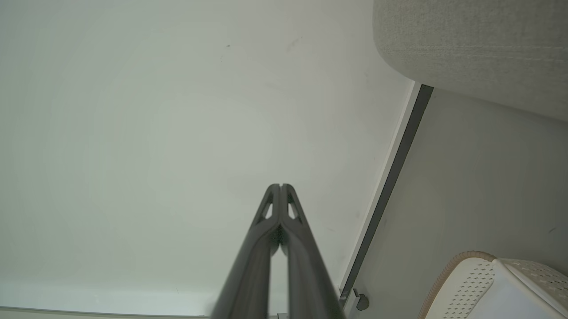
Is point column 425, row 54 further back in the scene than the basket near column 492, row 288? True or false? false
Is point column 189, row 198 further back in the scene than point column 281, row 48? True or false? true
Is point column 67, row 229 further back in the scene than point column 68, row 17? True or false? true
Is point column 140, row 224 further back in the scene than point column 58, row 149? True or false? true
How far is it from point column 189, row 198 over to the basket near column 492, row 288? ~0.826 meters
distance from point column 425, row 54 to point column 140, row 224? ~0.943 meters
